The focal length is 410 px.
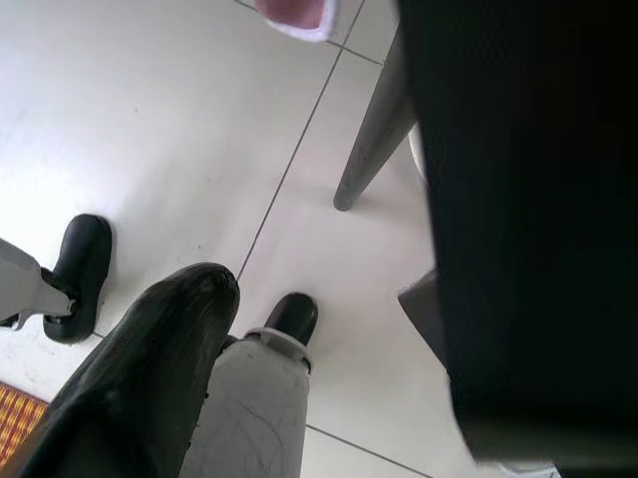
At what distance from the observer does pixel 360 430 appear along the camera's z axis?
23.97 inches

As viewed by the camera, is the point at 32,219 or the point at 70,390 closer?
the point at 70,390

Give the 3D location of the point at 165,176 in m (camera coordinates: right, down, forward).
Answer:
(-0.242, -0.089, 0.624)

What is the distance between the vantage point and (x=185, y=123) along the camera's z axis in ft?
2.071

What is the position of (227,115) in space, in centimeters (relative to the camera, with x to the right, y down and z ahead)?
(-14.7, -18.8, 63.4)

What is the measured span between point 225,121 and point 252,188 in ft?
0.379

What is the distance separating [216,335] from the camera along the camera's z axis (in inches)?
3.42

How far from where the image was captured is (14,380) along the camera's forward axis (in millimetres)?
606

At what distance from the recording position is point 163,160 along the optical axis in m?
0.626

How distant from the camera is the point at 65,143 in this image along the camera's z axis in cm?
62.0

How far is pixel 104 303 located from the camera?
0.604 metres

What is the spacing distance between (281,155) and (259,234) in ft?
0.422

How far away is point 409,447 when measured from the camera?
24.02 inches

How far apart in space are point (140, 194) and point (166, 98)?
0.159 meters

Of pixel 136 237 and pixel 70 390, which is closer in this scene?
pixel 70 390

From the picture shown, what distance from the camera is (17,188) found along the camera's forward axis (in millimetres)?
610

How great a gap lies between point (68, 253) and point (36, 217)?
0.269 feet

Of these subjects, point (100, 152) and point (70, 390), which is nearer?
point (70, 390)

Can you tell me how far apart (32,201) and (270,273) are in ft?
1.251

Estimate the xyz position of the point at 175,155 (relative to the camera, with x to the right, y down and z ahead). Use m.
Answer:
(-0.227, -0.122, 0.627)

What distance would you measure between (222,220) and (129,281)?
170 millimetres
